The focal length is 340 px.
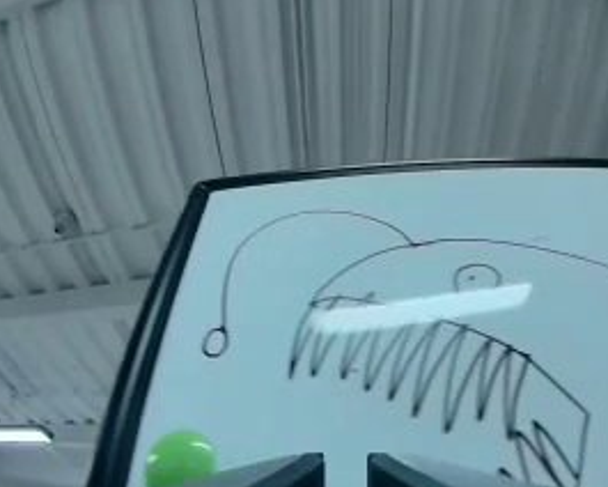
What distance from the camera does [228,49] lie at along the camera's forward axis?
1.288m

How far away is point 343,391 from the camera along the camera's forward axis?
0.474 ft

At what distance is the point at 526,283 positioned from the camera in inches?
7.36

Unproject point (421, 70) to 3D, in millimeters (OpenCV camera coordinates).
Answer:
(481, -746, 1360)

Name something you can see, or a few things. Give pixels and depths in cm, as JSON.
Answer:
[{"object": "green magnet", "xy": [182, 455], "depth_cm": 11.7}]

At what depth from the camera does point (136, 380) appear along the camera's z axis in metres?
0.157

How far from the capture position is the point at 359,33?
1.274 meters

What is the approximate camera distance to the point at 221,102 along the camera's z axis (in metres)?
1.401

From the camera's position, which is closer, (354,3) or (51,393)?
(354,3)

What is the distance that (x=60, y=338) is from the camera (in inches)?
81.39

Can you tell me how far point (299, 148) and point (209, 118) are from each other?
40.4cm

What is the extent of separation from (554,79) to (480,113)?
422 mm

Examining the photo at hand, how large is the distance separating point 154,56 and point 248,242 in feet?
4.544

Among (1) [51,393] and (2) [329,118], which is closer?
(2) [329,118]

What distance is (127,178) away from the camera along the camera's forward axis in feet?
5.086

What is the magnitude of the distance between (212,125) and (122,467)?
4.905ft

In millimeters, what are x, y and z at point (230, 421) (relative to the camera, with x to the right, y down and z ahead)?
(-33, 76, 137)
